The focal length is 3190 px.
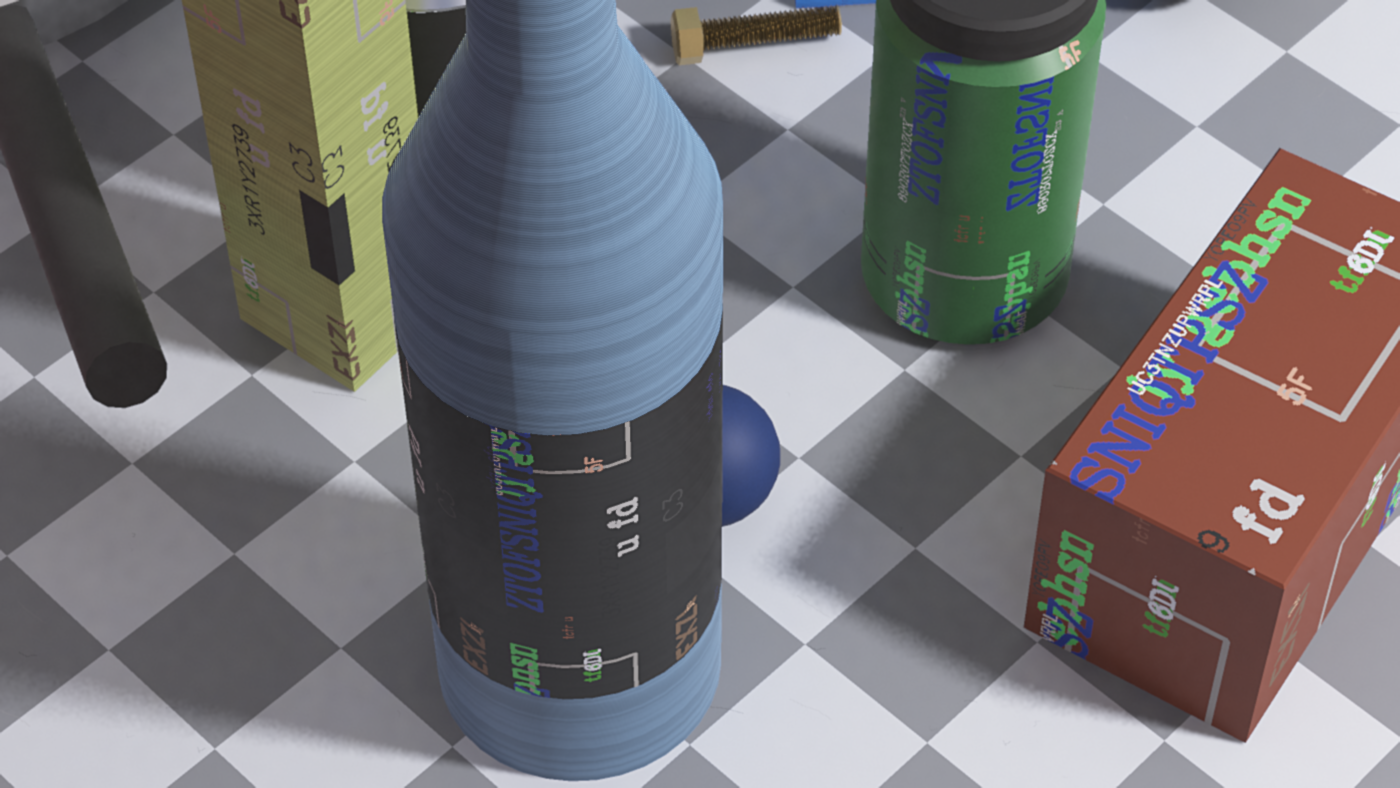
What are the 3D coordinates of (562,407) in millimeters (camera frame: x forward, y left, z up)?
(706, 30, -3)

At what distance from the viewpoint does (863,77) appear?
0.987 m

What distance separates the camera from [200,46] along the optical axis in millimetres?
834

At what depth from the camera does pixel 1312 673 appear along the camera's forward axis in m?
0.852

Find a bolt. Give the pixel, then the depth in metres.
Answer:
(747, 29), 0.985 metres

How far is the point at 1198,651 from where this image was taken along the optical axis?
821 mm

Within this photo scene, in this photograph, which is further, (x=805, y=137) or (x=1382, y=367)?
(x=805, y=137)

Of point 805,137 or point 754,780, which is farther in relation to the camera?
point 805,137

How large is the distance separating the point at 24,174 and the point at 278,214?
0.252 ft

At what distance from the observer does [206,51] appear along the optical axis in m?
0.834

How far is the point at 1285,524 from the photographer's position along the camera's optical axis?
2.599 ft

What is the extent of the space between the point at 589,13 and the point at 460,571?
0.178m

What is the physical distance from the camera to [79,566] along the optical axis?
2.869ft

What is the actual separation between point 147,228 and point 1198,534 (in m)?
0.340

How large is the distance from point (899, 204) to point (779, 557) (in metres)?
0.103

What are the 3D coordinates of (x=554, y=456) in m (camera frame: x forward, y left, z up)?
(0.720, 0.033, -0.014)

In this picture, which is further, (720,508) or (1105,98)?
(1105,98)

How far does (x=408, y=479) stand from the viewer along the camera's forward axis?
89.2 cm
